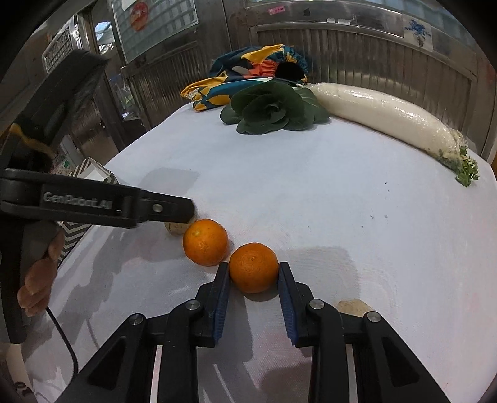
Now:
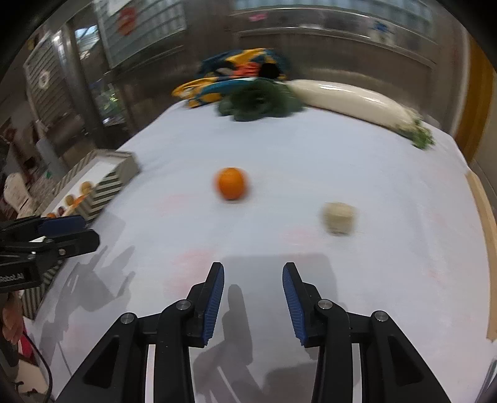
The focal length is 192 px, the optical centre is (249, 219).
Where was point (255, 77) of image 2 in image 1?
[271, 78]
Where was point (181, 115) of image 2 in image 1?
[184, 121]
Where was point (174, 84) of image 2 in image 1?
[188, 82]
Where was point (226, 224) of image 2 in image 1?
hidden
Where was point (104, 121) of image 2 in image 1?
[123, 116]
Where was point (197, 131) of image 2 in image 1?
[195, 143]
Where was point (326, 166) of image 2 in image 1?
[350, 214]
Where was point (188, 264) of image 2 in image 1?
hidden
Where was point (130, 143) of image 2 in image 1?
[128, 150]
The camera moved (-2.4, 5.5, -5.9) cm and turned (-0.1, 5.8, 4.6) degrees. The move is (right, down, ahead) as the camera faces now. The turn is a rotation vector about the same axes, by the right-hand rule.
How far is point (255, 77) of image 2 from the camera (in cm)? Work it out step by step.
Same point in image 1: (271, 78)
Lens distortion: too large to triangulate
Depth by eye ≈ 40.9 cm
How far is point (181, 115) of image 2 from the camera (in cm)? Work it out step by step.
Same point in image 1: (184, 121)
Lens distortion: too large to triangulate
Depth by eye ≈ 42.1 cm
